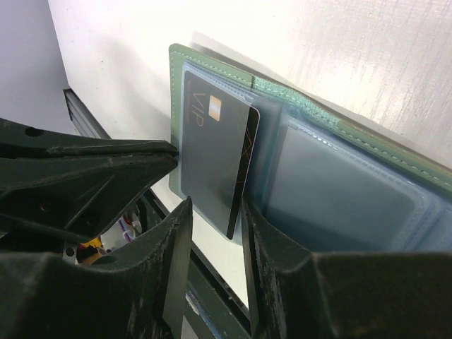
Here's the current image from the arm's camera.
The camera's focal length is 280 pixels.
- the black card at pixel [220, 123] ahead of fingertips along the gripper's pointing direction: 2.2 cm
